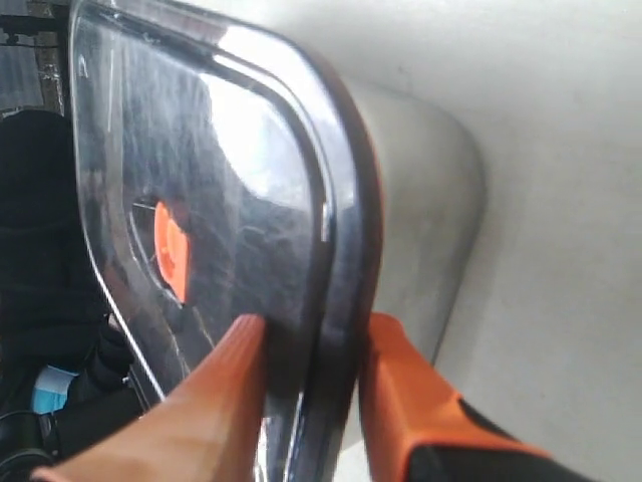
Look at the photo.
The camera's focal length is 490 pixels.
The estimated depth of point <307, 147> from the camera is 3.8 inches.
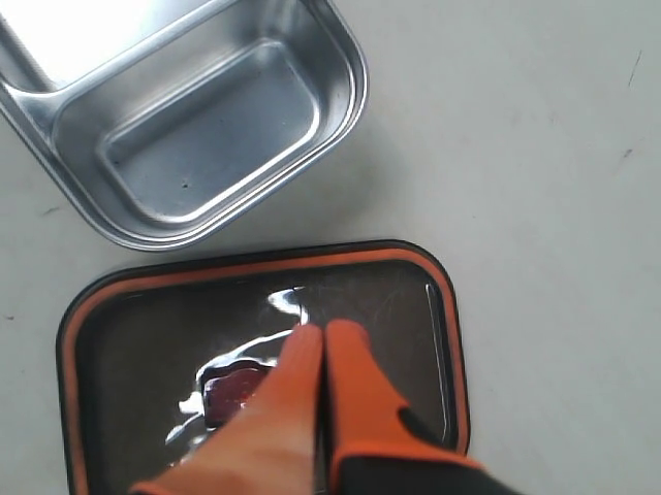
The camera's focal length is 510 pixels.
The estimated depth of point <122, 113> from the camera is 11.0 inches.
